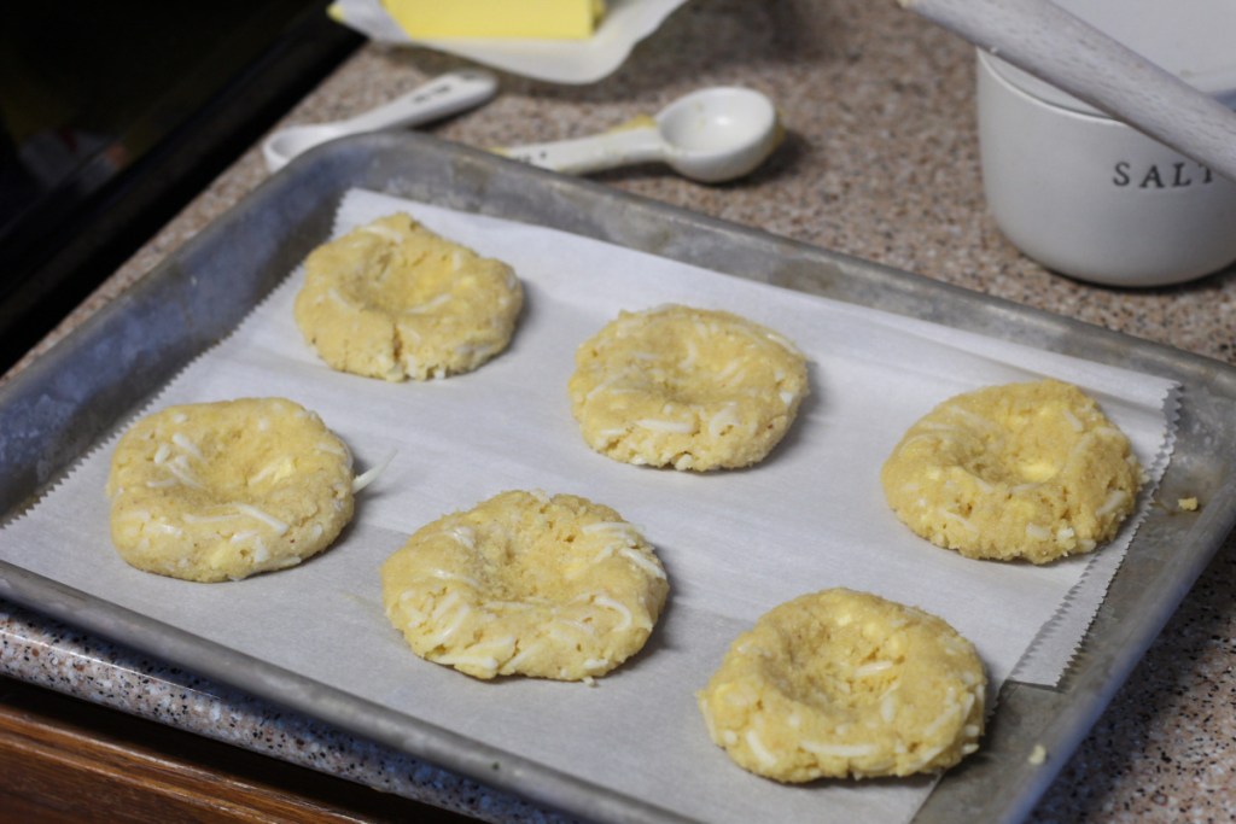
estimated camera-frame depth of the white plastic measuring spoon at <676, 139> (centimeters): 88
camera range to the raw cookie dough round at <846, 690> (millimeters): 649
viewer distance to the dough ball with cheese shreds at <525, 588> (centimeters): 69
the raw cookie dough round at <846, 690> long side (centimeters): 8
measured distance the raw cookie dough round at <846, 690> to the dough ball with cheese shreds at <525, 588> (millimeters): 108
